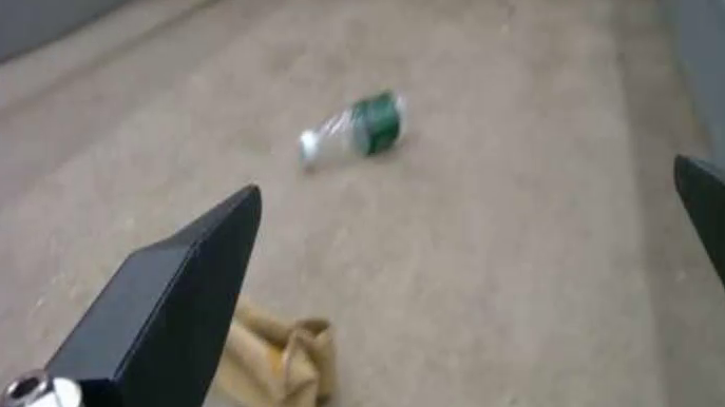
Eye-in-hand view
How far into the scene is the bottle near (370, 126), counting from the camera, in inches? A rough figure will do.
29
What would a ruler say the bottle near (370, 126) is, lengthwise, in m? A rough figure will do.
0.16
